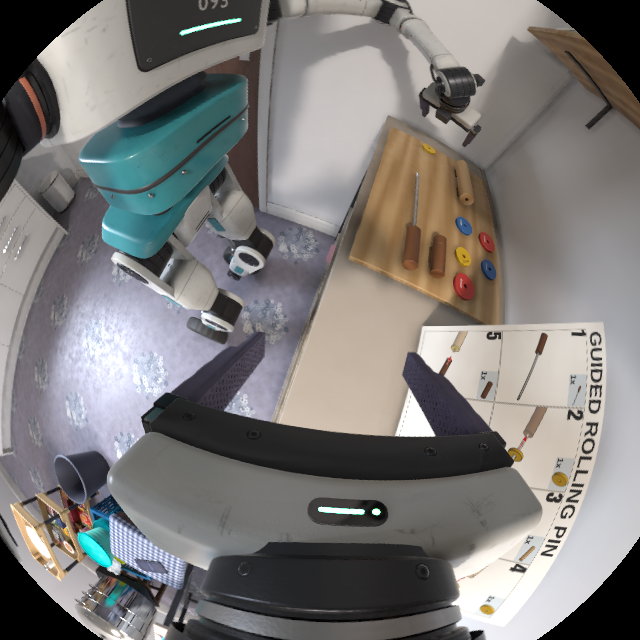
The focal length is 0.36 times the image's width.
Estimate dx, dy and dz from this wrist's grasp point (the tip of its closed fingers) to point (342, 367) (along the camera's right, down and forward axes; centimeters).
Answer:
(1.8, 3.8, 12.7)

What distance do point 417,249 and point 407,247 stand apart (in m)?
0.018

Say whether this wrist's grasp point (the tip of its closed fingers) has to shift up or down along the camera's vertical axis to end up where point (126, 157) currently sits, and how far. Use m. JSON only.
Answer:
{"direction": "up", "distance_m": 0.209}

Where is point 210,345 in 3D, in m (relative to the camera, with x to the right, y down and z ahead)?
(-0.554, 0.129, 1.086)

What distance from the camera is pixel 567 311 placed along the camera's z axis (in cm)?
25.6

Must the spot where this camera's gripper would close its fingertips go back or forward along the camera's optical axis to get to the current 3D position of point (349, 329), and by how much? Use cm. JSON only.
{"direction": "forward", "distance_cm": 14.3}

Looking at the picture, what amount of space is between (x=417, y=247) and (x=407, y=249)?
1.9cm

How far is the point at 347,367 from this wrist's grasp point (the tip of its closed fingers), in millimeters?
137

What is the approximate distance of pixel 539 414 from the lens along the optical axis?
175 millimetres

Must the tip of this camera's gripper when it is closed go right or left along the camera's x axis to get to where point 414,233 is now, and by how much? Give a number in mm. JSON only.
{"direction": "right", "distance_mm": 152}

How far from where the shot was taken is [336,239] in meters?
1.256

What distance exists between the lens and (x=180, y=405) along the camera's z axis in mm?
71

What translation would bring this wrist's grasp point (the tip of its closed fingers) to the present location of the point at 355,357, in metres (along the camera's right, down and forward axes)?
(0.038, 0.024, 0.134)

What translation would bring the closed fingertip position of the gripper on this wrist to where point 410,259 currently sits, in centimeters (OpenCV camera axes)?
(13.2, -12.9, 14.4)

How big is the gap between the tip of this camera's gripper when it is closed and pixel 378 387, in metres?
0.166

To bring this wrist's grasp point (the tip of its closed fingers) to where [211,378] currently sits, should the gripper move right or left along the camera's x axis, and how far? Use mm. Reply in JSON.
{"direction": "left", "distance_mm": 72}

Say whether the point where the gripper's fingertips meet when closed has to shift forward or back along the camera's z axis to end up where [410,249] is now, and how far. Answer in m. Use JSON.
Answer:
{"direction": "forward", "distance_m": 0.152}

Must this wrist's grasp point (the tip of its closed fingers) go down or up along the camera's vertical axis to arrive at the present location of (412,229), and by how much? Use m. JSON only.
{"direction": "up", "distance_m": 0.193}

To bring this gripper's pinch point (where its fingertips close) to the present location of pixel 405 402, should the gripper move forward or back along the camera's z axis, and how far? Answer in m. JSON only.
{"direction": "forward", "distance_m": 0.126}

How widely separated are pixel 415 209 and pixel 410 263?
0.144 m
